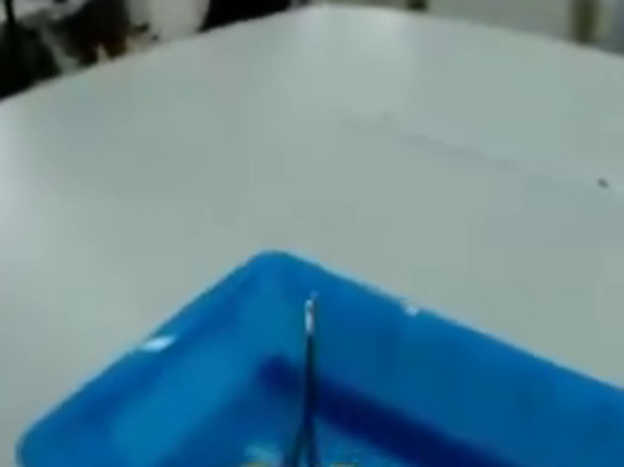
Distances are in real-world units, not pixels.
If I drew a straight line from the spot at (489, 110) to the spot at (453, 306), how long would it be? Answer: 0.299 m
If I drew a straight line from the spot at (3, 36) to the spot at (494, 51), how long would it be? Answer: 1.821 m
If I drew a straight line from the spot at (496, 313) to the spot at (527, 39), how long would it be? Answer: 0.705 m
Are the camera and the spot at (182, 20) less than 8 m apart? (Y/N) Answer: Y
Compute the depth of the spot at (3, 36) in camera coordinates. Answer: 1.614 m
